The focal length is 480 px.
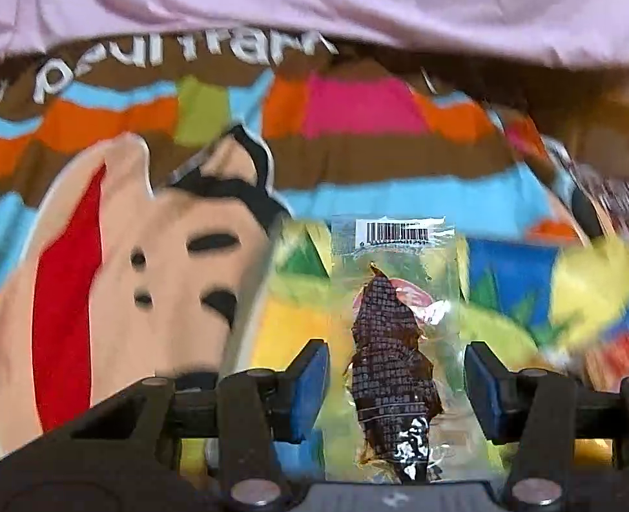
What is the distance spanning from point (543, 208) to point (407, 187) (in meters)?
0.15

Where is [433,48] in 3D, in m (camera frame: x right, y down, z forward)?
(0.154, -0.280, 0.588)

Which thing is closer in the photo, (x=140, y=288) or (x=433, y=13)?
(x=140, y=288)

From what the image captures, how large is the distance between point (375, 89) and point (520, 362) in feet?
1.19

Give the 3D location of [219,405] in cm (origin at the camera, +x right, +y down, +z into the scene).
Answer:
(-2.0, 3.0, 9.2)

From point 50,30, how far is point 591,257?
2.424ft

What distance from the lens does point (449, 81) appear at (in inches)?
30.09

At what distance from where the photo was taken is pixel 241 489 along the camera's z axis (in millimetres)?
64

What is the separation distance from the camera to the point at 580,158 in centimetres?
70.3

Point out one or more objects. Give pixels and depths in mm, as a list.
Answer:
- bedspread (368, 103): 526 mm

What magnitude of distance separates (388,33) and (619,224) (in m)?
0.38

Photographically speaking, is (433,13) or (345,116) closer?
(345,116)

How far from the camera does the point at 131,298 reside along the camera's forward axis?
1.022 feet

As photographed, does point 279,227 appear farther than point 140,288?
Yes

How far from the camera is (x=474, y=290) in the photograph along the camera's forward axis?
397mm

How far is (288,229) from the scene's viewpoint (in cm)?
43.0

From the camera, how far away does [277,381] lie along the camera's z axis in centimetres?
10.9

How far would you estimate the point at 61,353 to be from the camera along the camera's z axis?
0.28m
